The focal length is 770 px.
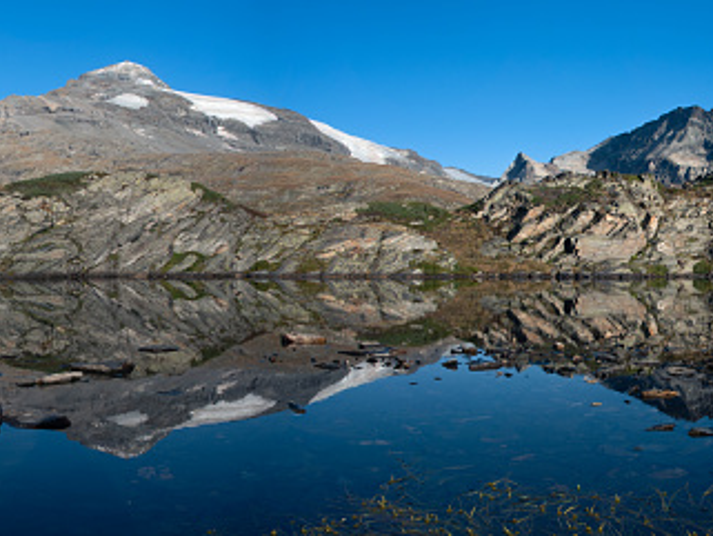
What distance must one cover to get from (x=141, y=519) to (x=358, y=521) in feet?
12.6

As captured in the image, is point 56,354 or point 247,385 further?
point 56,354

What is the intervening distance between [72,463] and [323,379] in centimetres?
1279

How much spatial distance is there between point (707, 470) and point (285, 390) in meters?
13.4

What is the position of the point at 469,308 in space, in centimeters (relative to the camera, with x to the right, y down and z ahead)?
(967, 349, 6765)

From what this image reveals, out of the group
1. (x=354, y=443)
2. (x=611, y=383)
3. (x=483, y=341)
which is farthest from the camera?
(x=483, y=341)

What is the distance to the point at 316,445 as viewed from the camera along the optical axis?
18.6 metres

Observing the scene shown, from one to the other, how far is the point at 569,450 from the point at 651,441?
247 cm

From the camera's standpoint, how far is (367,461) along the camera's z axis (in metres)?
17.3

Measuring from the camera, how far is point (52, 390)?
2502 cm

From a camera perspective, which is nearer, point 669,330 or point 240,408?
point 240,408

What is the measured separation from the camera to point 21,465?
1642cm

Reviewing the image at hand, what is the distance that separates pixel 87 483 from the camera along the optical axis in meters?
15.2

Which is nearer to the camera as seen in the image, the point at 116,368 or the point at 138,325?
the point at 116,368

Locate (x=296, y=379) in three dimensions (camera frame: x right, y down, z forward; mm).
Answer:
(-2256, 4095, 28174)

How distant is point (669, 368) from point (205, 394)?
1859 cm

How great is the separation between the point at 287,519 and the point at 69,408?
11575 millimetres

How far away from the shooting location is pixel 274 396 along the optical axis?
24.8 meters

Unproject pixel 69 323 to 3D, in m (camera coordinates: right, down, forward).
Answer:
(-19.34, 3.75, 50.36)

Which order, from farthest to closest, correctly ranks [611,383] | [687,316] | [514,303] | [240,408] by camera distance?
[514,303]
[687,316]
[611,383]
[240,408]

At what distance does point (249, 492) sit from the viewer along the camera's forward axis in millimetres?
14849

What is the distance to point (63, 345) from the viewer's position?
3813 cm

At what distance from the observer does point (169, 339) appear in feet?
138
